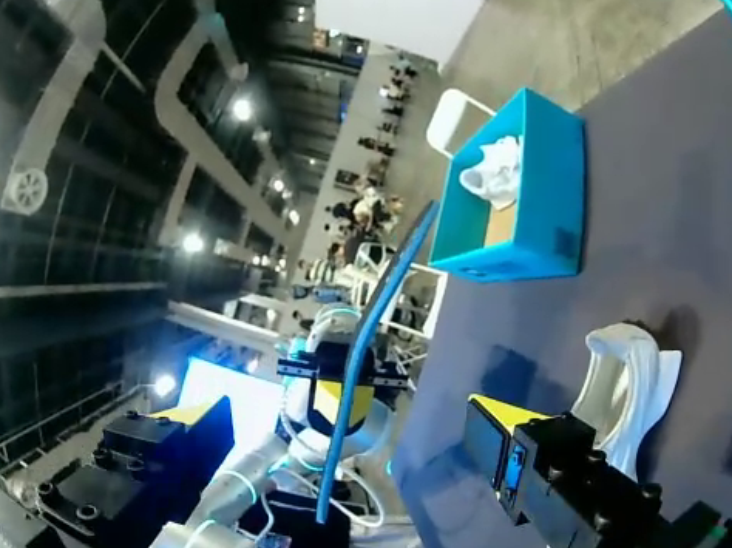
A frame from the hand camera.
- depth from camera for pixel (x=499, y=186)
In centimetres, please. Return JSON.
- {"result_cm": 63.5}
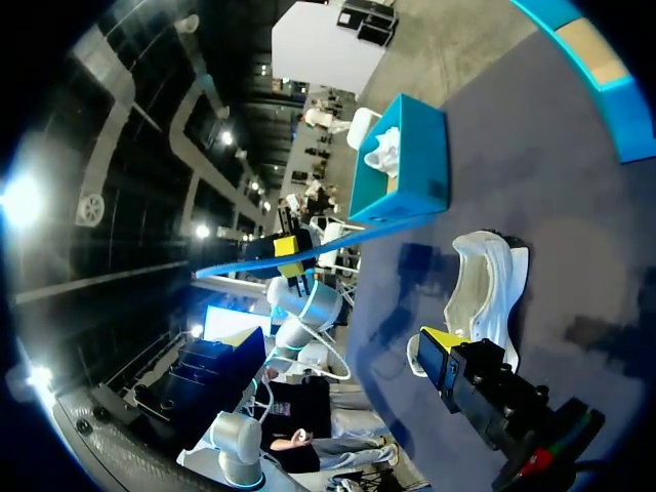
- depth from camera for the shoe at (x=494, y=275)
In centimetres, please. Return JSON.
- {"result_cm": 22.6}
